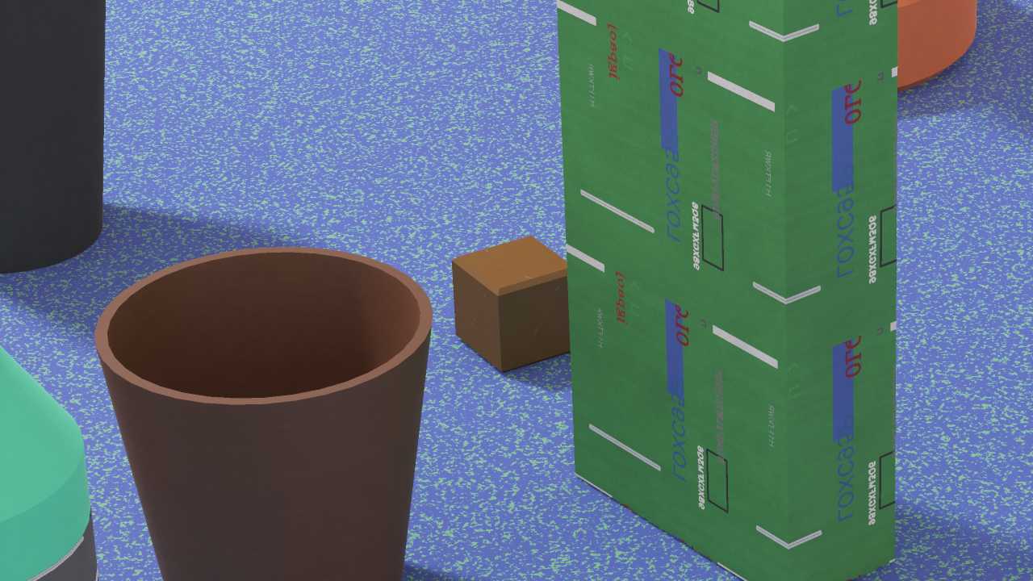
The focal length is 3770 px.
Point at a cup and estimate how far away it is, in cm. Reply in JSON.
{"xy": [276, 453], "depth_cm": 86.7}
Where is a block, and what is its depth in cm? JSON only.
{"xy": [512, 303], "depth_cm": 101.9}
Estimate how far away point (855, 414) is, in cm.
90.4
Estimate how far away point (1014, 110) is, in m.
1.166
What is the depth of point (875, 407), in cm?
90.8
